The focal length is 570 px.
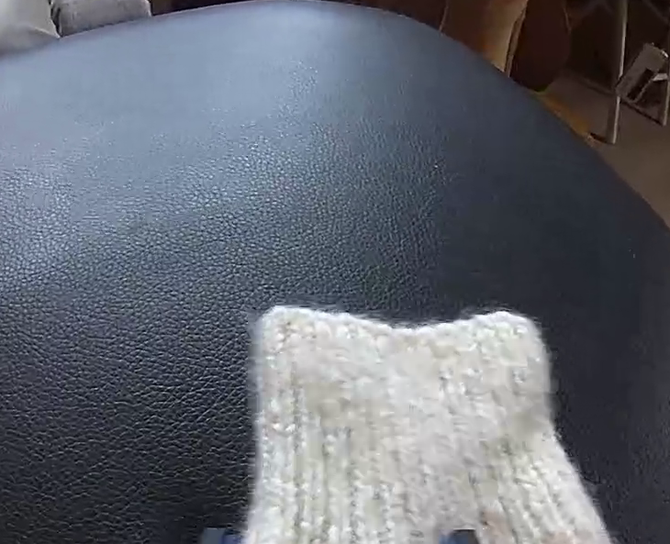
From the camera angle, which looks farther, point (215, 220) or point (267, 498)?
point (215, 220)

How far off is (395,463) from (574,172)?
0.553 feet

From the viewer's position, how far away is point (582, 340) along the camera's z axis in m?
0.173

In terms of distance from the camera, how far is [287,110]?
23.0 centimetres

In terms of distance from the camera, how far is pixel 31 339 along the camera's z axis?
146 mm

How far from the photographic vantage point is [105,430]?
0.432ft

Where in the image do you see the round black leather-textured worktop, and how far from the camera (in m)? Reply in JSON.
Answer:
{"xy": [186, 211], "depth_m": 0.185}

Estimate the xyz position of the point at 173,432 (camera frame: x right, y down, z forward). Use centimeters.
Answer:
(-4.1, 3.9, 13.4)

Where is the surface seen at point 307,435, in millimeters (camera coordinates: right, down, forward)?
(-7, 39, 132)

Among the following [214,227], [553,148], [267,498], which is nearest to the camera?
[267,498]

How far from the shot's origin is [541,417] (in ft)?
0.477

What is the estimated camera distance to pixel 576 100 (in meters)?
1.345

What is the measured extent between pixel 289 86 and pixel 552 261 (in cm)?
13.4

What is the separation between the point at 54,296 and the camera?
15.6 cm

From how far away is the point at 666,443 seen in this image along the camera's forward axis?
152mm

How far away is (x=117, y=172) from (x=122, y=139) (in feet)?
0.066

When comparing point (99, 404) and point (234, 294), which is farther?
point (234, 294)

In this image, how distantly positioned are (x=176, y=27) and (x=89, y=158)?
0.379 feet
